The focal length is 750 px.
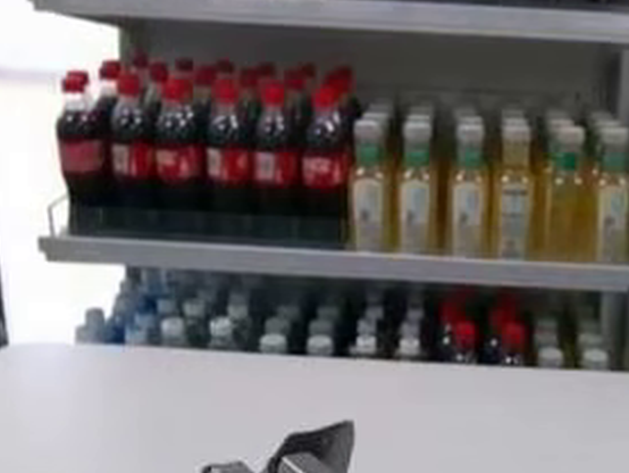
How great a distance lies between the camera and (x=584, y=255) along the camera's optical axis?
3.554 ft

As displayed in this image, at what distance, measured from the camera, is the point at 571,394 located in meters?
0.532

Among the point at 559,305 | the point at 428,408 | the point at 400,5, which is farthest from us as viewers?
the point at 559,305

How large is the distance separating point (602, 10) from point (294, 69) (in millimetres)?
568

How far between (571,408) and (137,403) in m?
0.303

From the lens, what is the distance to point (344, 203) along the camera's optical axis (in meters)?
1.142

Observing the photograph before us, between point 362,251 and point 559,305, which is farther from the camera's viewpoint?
point 559,305

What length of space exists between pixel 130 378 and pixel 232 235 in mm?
611

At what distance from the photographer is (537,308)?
130.1cm

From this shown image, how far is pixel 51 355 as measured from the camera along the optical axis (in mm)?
623

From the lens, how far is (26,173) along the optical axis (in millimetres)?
1918

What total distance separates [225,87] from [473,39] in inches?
18.59

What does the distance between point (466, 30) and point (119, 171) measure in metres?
0.548

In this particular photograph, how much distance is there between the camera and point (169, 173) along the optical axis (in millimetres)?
1162

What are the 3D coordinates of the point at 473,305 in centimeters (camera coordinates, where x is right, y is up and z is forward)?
(27.1, -11.8, 125.1)

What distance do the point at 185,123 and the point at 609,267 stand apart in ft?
2.153

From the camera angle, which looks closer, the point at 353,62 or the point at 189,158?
the point at 189,158

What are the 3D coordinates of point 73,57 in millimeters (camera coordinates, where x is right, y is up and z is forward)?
(-520, 395, 1813)

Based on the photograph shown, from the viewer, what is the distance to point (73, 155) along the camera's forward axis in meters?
1.190

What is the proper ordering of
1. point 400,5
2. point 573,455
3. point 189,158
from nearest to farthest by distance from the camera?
point 573,455 < point 400,5 < point 189,158

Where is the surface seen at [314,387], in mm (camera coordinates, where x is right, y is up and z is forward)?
(2, -110, 557)

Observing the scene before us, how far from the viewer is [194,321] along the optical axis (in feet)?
4.111

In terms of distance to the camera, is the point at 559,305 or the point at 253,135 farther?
the point at 559,305
